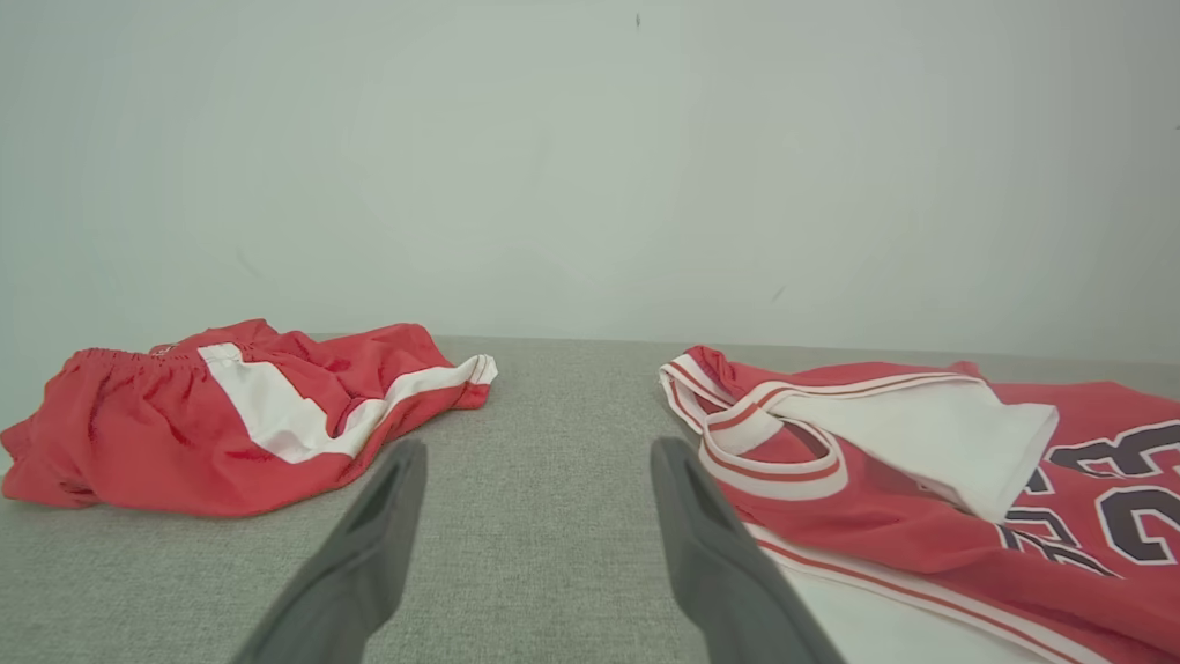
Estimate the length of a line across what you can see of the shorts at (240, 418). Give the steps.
Physical size ≈ 19.8 cm
Edge pixels: (28, 418), (435, 418)
Apparent size = 435 − 28 = 407 px
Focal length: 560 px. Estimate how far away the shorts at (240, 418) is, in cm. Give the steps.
Distance from the camera = focal length × physical size ÷ apparent size = 560 × 19.8 ÷ 407 = 27.2 cm
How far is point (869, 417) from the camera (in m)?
0.295
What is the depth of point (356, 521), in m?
0.085
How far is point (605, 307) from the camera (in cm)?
60.1
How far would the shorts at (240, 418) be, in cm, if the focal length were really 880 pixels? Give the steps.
Distance from the camera = focal length × physical size ÷ apparent size = 880 × 19.8 ÷ 407 = 42.8 cm
